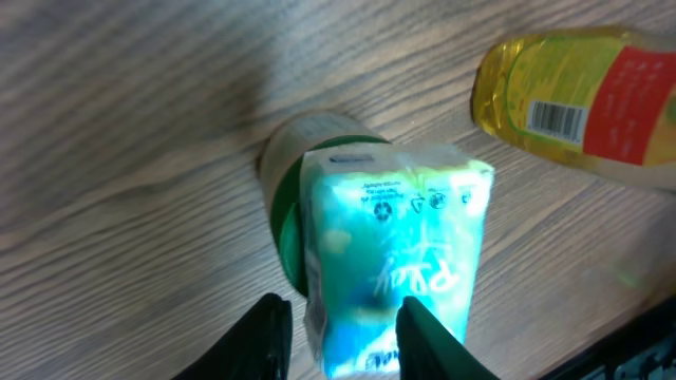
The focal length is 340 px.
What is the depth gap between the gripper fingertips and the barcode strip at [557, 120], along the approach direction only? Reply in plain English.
The fingertips would draw level with the barcode strip at [557, 120] after a forward move of 83 millimetres.
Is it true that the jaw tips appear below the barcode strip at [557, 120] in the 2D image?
Yes.
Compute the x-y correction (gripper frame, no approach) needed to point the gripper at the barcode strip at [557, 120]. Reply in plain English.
Aligning the claw with the barcode strip at [557, 120] in the gripper's frame takes 100 millimetres to the right and 33 millimetres up.
